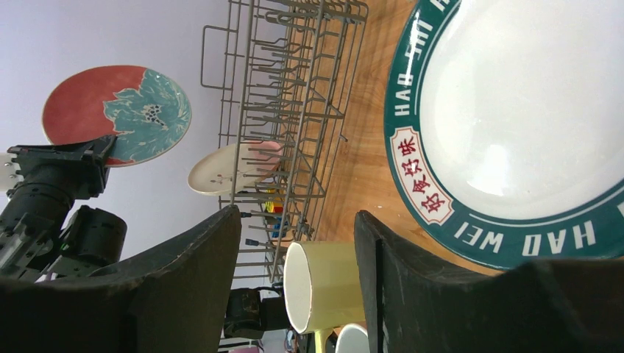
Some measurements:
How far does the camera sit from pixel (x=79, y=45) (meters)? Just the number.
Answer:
0.733
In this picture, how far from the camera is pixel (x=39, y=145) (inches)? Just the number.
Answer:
16.3
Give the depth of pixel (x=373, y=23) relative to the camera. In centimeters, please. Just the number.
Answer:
40.4
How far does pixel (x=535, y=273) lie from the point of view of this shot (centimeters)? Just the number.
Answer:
3.3
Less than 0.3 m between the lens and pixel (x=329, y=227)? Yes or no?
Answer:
no
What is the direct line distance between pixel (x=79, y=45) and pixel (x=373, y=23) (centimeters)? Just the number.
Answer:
71.1
